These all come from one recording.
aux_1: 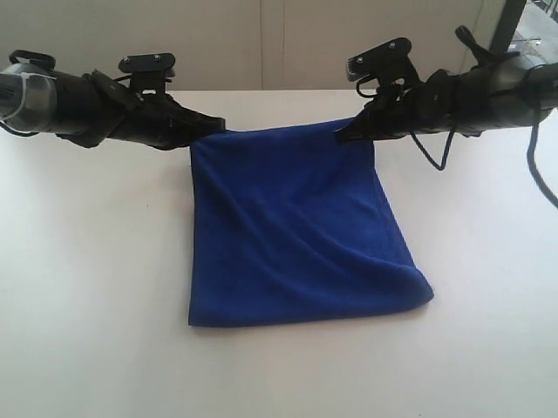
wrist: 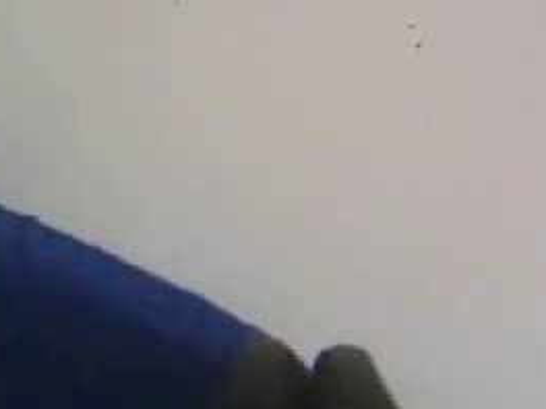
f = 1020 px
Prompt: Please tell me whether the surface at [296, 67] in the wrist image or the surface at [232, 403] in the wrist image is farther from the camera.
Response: the surface at [296, 67] in the wrist image

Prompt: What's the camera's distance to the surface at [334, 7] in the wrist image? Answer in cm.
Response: approximately 25.3 cm

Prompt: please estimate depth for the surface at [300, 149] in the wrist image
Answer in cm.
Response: approximately 23.2 cm

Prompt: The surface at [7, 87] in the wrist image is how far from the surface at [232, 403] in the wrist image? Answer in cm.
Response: approximately 14.3 cm

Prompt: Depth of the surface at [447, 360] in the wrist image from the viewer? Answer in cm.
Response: approximately 21.5 cm

